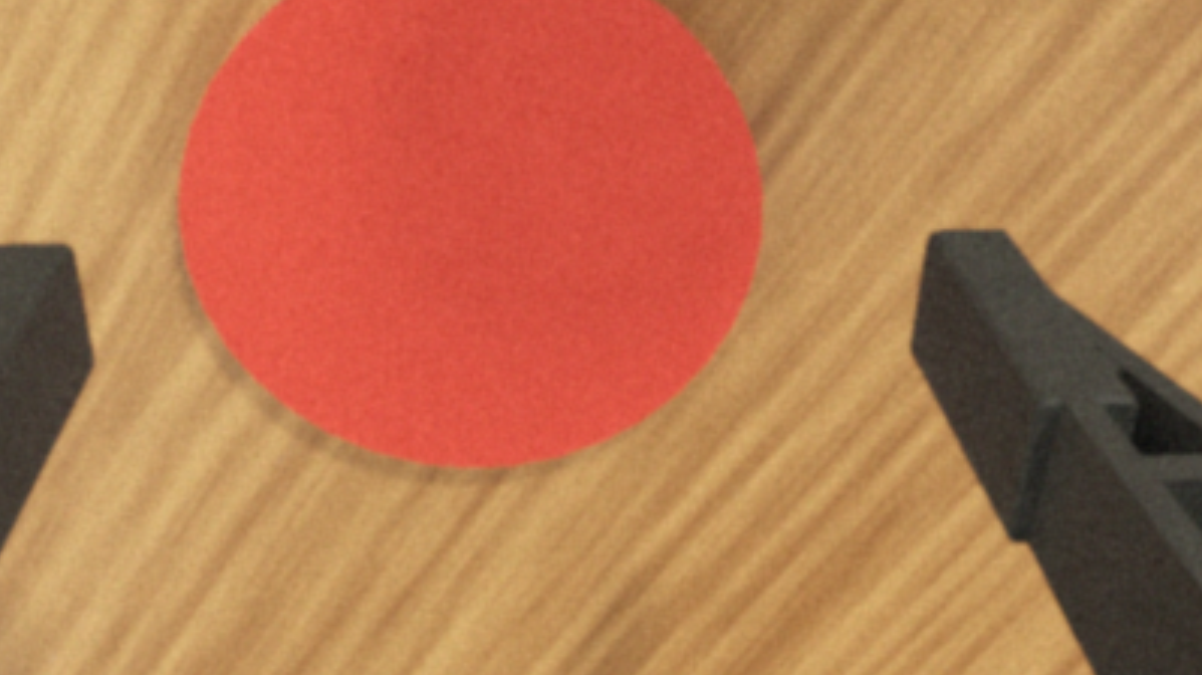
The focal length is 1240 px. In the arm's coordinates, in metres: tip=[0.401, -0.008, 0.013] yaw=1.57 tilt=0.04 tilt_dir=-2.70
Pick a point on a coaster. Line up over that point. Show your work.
Coaster: at (471, 203)
Going straight down, the gripper lands at: (509, 139)
Error right in the picture ≈ -0.007 m
Error up in the picture ≈ -0.011 m
Picture right, in the arm's axes = (cos(yaw), sin(yaw)) = (cos(1.57), sin(1.57)) = (0.001, 1.000)
Picture up, in the arm's axes = (-sin(yaw), cos(yaw)) = (-1.000, 0.001)
Move = error right × picture right + error up × picture up = -0.007 × (0.001, 1.000) + (-0.011) × (-1.000, 0.001) = (0.011, -0.007) m
Target = tip + move = (0.401, -0.008) + (0.011, -0.007) = (0.412, -0.015) m
Length of the move = √(0.011² + (-0.007)²) = 0.013 m
Lined up already (within 0.02 m)? 0.013 < 0.02, so yes
